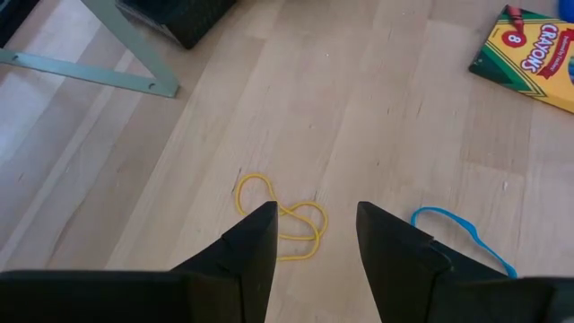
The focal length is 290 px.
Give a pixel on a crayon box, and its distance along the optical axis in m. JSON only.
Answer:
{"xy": [529, 58], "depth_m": 0.230}

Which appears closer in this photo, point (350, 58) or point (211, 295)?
point (211, 295)

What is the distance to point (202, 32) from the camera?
0.283 metres

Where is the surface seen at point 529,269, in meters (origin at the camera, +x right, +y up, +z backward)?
(0.160, -0.070, -0.191)

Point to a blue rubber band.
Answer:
[457, 228]

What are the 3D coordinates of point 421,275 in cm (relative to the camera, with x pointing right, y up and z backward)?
(2.9, -2.4, -6.3)

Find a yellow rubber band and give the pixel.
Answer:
(282, 213)

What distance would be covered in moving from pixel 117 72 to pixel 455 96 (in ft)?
1.036

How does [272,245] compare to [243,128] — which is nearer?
[272,245]

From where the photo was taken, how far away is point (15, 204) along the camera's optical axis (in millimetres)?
252

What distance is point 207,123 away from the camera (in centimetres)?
25.8

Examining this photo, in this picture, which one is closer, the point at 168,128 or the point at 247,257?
the point at 247,257

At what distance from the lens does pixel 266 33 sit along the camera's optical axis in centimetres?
28.4

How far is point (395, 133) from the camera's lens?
23.4 cm

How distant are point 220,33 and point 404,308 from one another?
293mm

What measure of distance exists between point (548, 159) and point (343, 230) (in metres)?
0.162

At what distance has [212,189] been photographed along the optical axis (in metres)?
0.236

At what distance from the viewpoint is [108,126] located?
0.882 feet

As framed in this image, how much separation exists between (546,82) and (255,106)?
0.761ft

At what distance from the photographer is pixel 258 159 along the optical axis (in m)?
0.240
